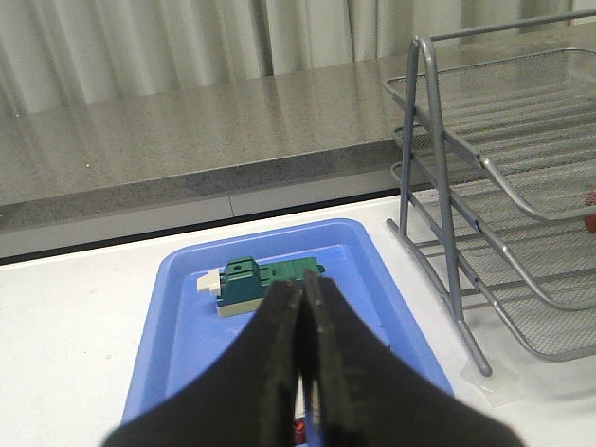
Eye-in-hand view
**Question:** What's the z-distance of the surface at (71, 289) from the camera? [cm] Format: JSON
**Answer:** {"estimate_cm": 62.9}

**Question:** What's the z-distance of the surface at (509, 196) from the camera? [cm] Format: JSON
**Answer:** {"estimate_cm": 33.7}

**Question:** What's the z-distance of the surface at (159, 246) from the camera? [cm] Format: JSON
**Answer:** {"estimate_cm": 69.7}

